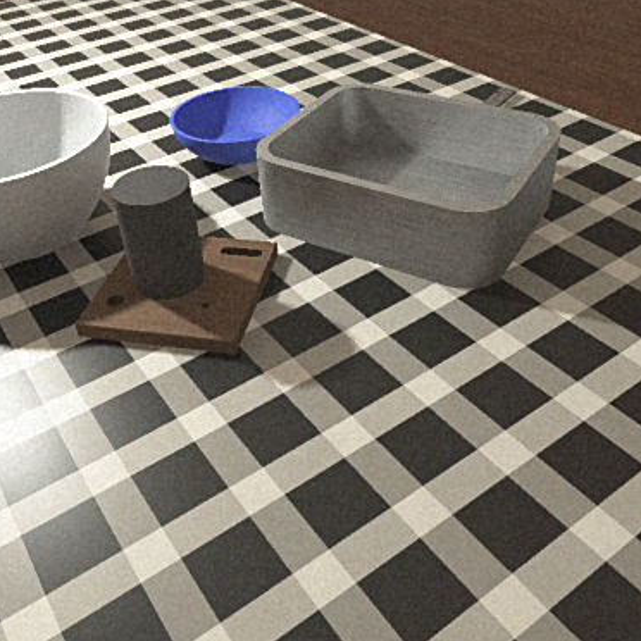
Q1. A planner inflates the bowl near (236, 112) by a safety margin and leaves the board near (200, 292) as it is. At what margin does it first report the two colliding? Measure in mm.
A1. 90

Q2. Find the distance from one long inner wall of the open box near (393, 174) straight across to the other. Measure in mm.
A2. 125

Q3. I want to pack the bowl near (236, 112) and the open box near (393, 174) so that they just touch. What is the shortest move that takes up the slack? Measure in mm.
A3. 20

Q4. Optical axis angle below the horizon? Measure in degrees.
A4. 41

